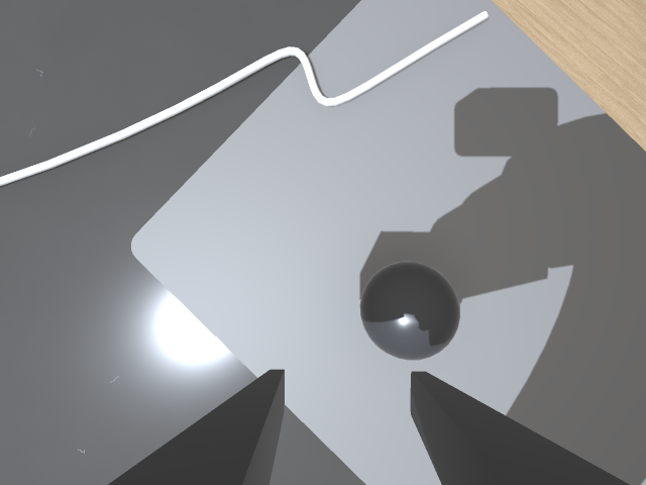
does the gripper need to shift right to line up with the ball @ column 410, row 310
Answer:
yes
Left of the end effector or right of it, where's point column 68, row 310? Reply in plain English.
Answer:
Measured against the claw, point column 68, row 310 lies left.
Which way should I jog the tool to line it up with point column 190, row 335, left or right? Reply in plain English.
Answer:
To reach point column 190, row 335, the hand has to go left.
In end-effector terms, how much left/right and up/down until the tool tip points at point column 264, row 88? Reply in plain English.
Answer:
Lining up the fingers on point column 264, row 88 means moving them 5 cm to the left and 16 cm up.
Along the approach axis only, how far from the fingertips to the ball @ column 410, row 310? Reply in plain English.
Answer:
Along the gripper's pointing direction, the ball @ column 410, row 310 lies ahead of the fingertips by 4 cm.
